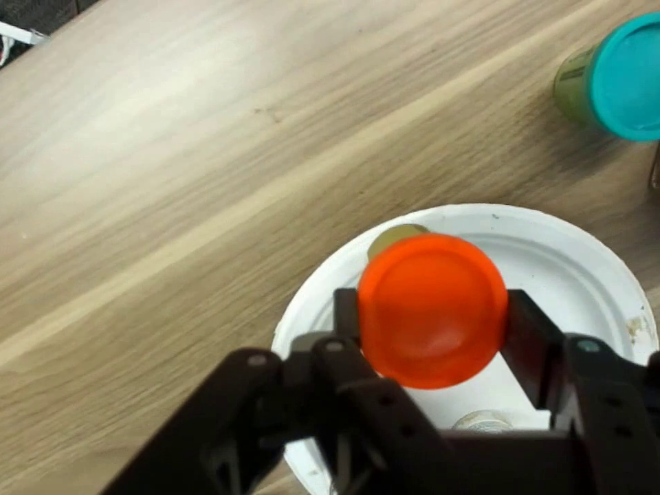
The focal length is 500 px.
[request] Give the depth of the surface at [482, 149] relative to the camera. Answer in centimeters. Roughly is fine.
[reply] 27
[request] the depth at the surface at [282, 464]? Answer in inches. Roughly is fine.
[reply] 13
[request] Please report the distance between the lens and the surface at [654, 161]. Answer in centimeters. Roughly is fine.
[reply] 27
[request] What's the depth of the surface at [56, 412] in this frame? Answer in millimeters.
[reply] 312
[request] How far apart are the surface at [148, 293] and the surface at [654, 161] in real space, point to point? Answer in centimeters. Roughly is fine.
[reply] 29
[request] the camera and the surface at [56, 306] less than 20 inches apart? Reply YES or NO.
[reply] YES
